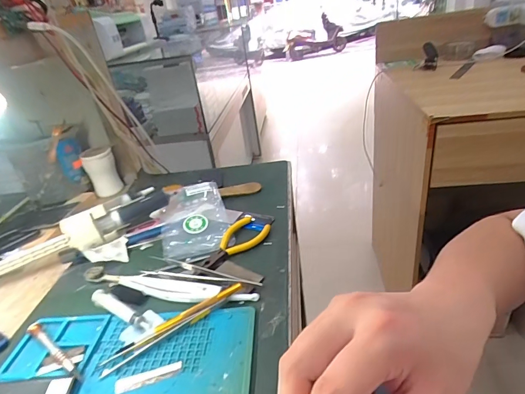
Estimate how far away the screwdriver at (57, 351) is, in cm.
33.8
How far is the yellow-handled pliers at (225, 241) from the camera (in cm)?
44.8
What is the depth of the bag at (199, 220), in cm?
51.5
